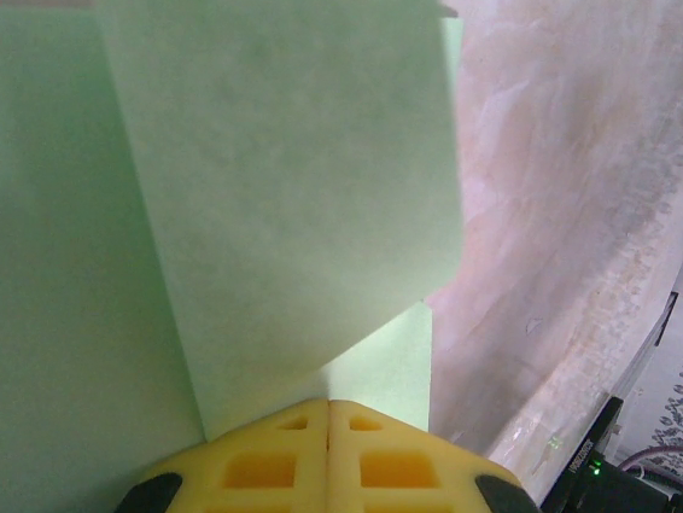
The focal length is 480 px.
<question>Of pixel (450, 249) and pixel (430, 68), which sits deeper in the scene?
A: pixel (450, 249) B: pixel (430, 68)</question>
<answer>A: pixel (450, 249)</answer>
<question>Of pixel (447, 51) and pixel (419, 302), which sits deeper in the scene?
A: pixel (419, 302) B: pixel (447, 51)</question>
<answer>A: pixel (419, 302)</answer>
<question>Tell me how far into the scene pixel (386, 210) sits, measured from the camera.
A: 16cm B: 8cm</question>
<answer>B: 8cm</answer>
<question>What is the distance between pixel (414, 123) and pixel (419, 302), measured point to point?
A: 6cm B: 4cm</question>
<answer>B: 4cm</answer>
<question>distance camera pixel (486, 50)
A: 9cm B: 7cm</question>
<answer>A: 9cm</answer>
